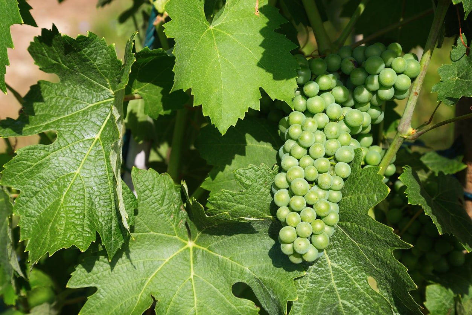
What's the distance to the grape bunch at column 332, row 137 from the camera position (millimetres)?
448 millimetres
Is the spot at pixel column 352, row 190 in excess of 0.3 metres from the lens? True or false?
true
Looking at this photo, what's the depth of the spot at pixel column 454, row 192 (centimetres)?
50.8 centimetres
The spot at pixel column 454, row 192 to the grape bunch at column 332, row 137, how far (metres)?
0.128 metres
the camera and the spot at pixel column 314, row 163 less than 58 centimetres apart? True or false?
true
